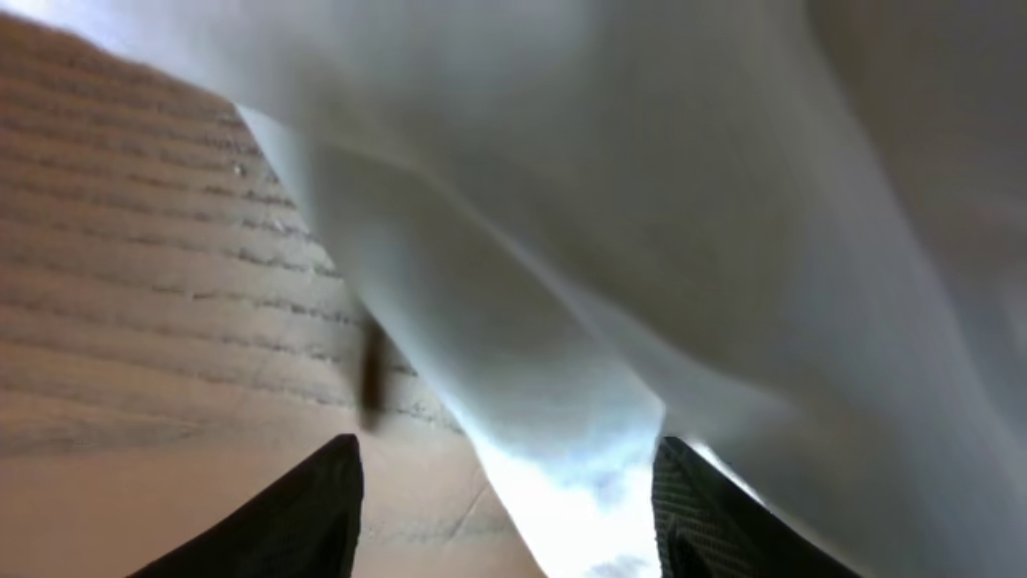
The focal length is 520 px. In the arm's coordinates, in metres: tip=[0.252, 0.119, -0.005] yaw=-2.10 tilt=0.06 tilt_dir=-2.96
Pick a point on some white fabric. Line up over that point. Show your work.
White fabric: at (621, 217)
Where the gripper would land: (506, 438)
Offset right in the picture ≈ 0.018 m
Offset up in the picture ≈ 0.046 m
Picture right, in the arm's axes = (cos(yaw), sin(yaw)) = (cos(-2.10), sin(-2.10)) = (-0.505, -0.863)
Picture up, in the arm's axes = (-sin(yaw), cos(yaw)) = (0.863, -0.505)
Move = offset right × picture right + offset up × picture up = 0.018 × (-0.505, -0.863) + 0.046 × (0.863, -0.505) = (0.031, -0.039) m
Goal = tip + move = (0.252, 0.119) + (0.031, -0.039) = (0.283, 0.080) m
Distance to move = √(0.031² + (-0.039)²) = 0.050 m
Lined up before the move (within 0.02 m)? 0.050 ≥ 0.02, so no
